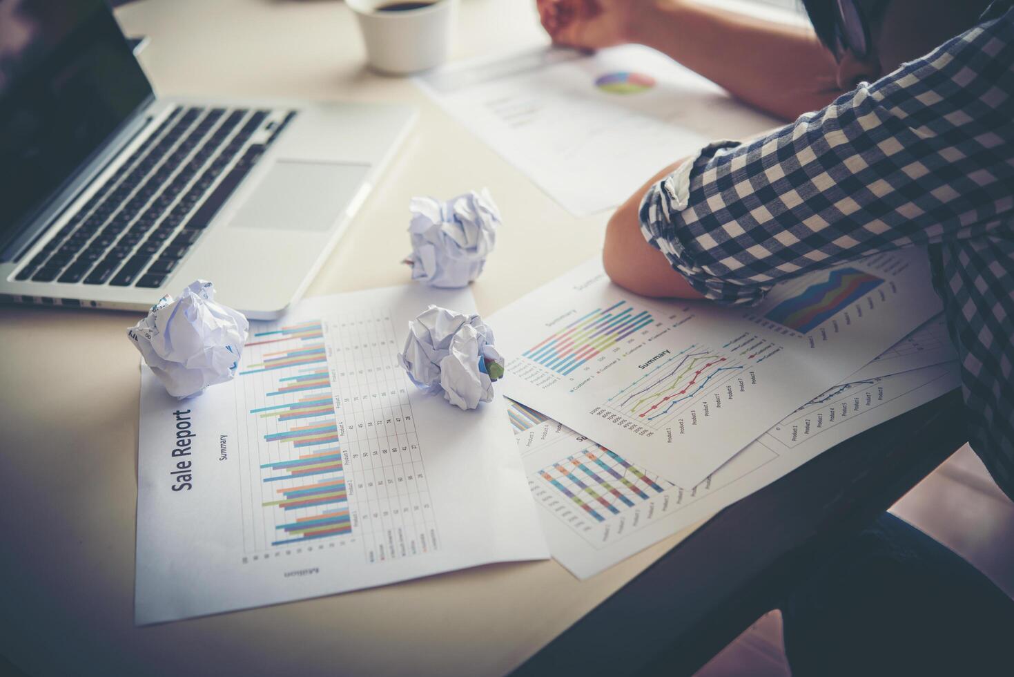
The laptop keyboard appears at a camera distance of 26.0 inches.
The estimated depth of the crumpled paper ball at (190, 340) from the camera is 20.4 inches.
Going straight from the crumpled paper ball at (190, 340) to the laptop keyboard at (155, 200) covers 7.5 inches.
